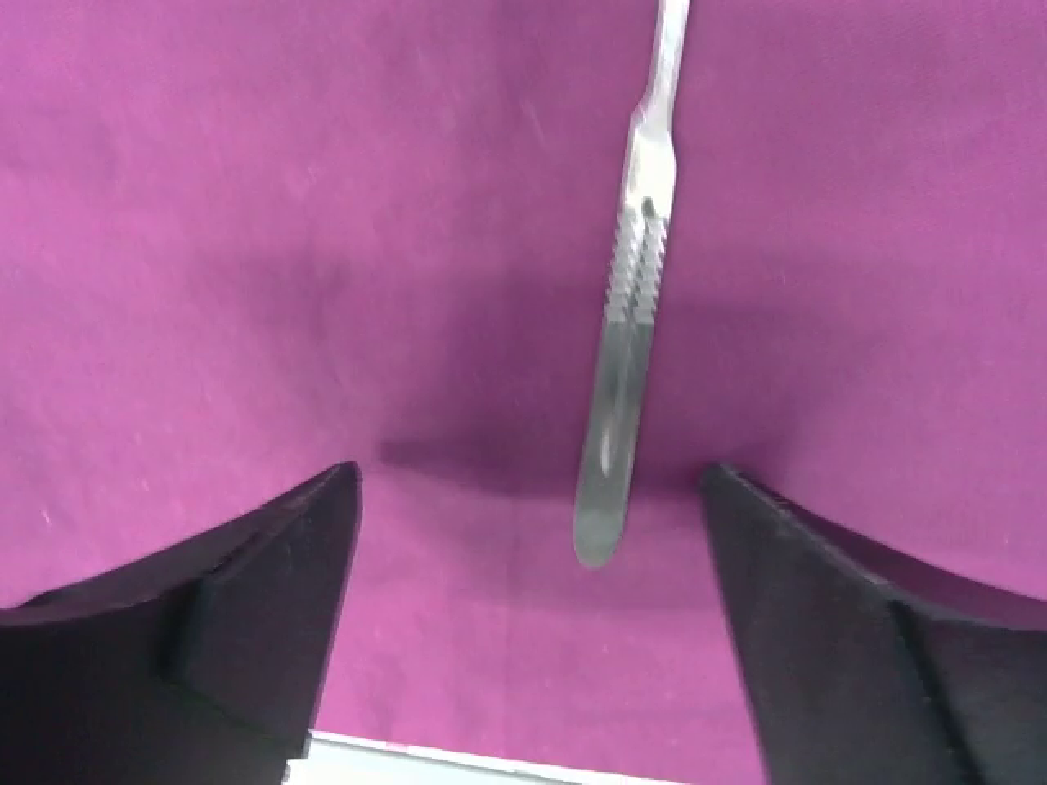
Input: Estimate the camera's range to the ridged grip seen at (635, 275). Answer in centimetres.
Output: Maybe 12.6 cm.
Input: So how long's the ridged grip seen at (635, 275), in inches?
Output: About 0.9 in.
